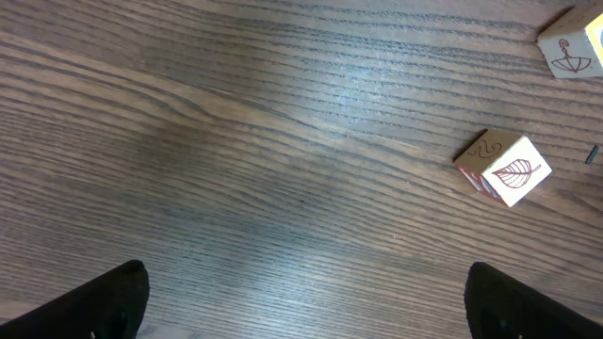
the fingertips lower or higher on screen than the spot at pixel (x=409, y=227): lower
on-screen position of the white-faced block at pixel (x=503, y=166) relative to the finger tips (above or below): above
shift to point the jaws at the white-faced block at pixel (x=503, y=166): 109 millimeters right / 2 millimeters up
